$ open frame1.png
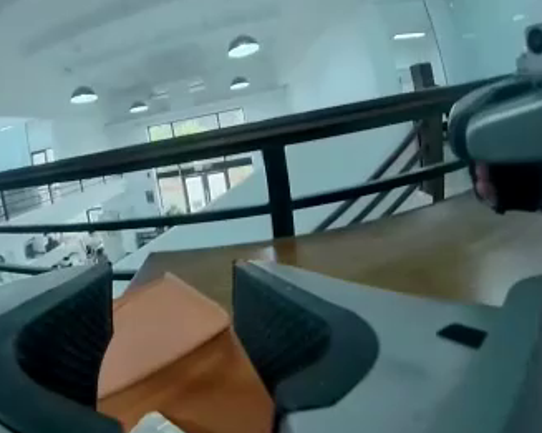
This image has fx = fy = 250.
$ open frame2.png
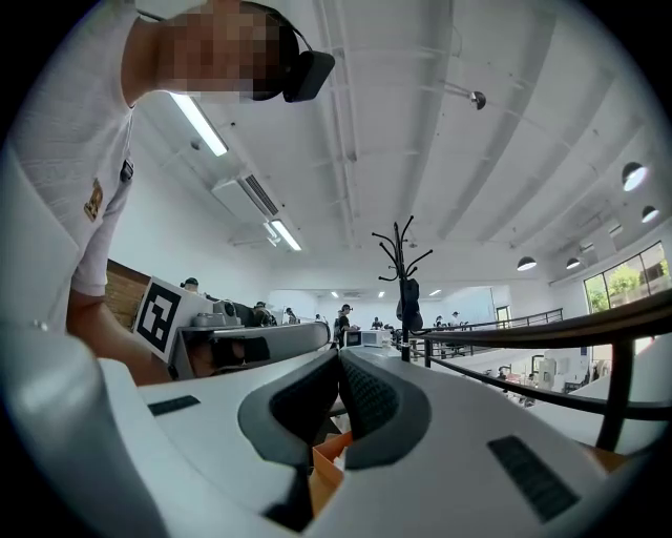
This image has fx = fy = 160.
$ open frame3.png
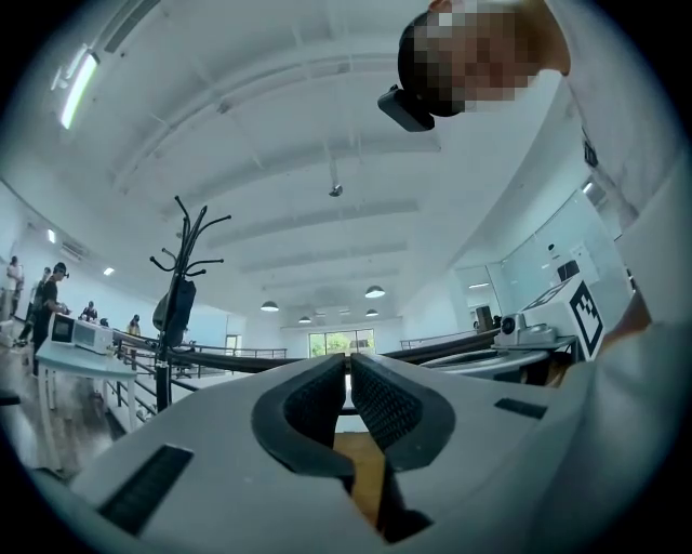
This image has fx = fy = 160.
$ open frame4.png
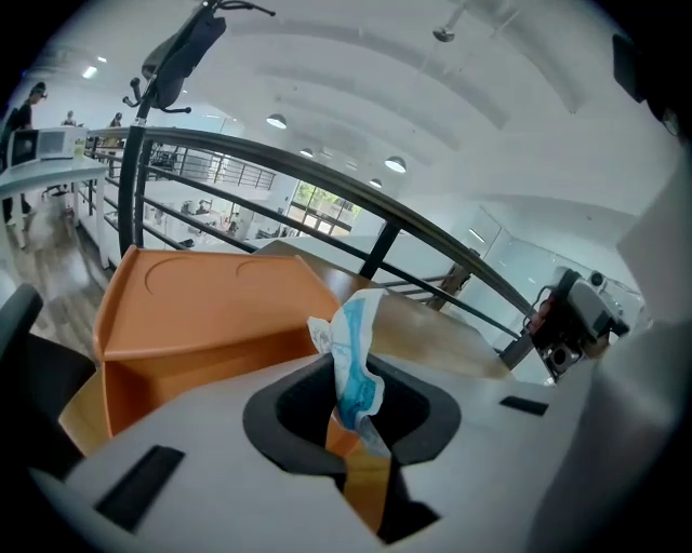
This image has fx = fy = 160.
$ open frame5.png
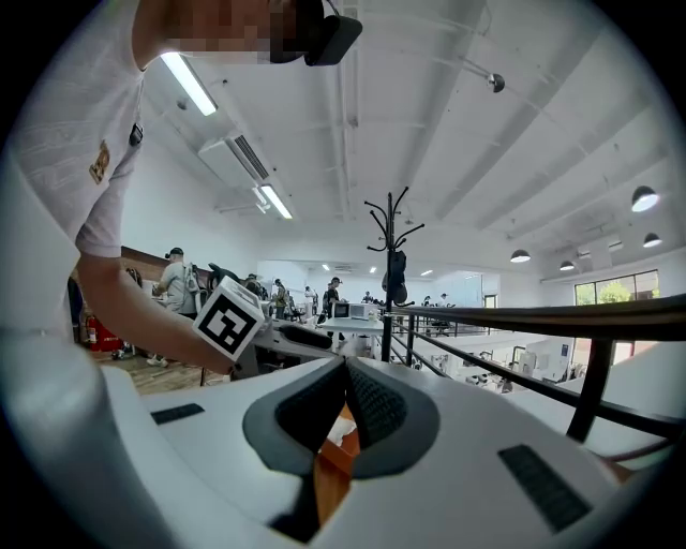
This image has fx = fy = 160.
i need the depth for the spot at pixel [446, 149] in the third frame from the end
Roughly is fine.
Somewhere near 2.2 m.
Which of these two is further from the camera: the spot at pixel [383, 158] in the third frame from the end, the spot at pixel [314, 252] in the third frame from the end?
The spot at pixel [314, 252] in the third frame from the end is deeper.
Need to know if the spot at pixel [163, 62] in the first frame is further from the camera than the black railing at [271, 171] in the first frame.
yep
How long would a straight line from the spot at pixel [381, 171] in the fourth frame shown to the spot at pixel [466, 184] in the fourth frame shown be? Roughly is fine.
About 3.1 m.
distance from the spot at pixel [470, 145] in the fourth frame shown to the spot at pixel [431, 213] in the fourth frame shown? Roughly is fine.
Roughly 2.1 m.
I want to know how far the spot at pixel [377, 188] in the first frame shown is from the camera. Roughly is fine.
I'd estimate 0.7 m.
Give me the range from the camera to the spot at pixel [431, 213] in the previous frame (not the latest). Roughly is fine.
I'd say 4.3 m.
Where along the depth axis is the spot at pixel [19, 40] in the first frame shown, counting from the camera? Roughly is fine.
Depth: 2.3 m.
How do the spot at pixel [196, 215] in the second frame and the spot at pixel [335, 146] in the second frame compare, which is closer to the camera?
The spot at pixel [335, 146] in the second frame sits closer.
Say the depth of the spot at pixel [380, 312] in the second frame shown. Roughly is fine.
Roughly 5.3 m.
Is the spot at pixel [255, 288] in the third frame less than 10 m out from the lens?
yep
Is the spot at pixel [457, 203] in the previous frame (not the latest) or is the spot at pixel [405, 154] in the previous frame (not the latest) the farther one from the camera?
The spot at pixel [405, 154] in the previous frame (not the latest) is more distant.
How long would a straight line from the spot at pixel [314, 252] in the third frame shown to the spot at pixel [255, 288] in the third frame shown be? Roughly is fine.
My estimate is 3.1 m.
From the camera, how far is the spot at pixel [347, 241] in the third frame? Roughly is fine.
It's roughly 4.6 m from the lens.
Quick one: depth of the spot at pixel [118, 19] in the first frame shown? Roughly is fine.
Depth: 3.1 m.
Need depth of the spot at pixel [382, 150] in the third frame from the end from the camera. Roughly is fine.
The depth is 2.4 m.
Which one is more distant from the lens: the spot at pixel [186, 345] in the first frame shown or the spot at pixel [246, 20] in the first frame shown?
The spot at pixel [246, 20] in the first frame shown, by depth.
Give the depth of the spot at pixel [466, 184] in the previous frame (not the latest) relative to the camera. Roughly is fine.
That's 3.0 m.
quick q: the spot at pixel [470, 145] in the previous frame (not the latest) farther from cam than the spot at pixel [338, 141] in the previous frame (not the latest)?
nope
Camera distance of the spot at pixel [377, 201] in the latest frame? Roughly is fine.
The spot at pixel [377, 201] in the latest frame sits about 4.1 m away.
